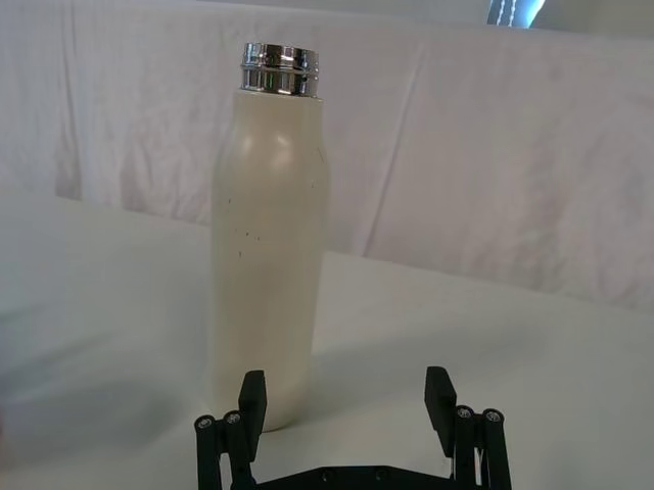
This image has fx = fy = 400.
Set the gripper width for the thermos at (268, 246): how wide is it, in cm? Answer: 6.2 centimetres
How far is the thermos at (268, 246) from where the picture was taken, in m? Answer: 0.207 metres
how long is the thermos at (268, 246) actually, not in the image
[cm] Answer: 21.9 centimetres
